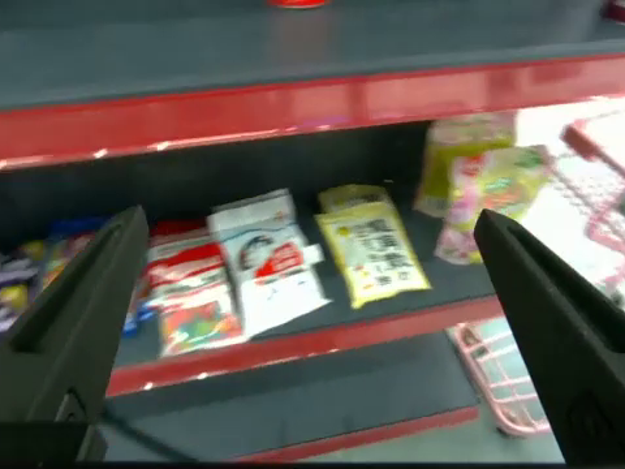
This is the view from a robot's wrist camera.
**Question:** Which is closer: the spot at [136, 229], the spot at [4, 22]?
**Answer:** The spot at [136, 229]

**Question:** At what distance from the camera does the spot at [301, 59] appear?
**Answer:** 0.352 meters

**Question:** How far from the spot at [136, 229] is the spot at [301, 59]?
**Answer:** 0.278 meters

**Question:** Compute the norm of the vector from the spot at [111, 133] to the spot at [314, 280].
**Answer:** 0.426 meters

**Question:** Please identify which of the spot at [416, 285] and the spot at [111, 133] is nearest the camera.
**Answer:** The spot at [111, 133]

